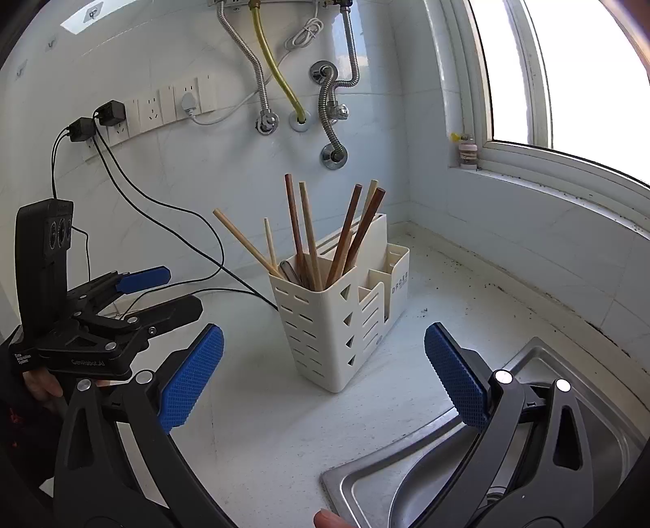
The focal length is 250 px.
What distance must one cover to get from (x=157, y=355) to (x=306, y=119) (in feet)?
1.89

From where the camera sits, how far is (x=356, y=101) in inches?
20.15

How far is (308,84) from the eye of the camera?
46.0cm

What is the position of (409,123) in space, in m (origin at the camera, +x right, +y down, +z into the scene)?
(0.226, -0.351, 0.562)

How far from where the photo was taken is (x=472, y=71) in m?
0.37

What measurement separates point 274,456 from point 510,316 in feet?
1.41

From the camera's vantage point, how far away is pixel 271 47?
0.39 m

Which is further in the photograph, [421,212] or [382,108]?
[421,212]

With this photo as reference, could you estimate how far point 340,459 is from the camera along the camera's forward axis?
0.21 meters

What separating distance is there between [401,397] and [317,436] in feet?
0.38

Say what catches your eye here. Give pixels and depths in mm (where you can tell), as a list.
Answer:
- small jar [467,152]: 451 mm
- steel sink [447,467]
- cream slotted utensil holder [339,325]: 247 mm

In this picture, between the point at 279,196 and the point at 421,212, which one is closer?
the point at 279,196

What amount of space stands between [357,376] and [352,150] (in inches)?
19.31

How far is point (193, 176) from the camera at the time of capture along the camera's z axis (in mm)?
462

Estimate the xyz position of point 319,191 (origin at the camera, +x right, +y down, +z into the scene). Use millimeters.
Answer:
(-11, -153, 578)

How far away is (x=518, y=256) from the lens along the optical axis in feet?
1.23

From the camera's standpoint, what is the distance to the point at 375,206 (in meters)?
0.20
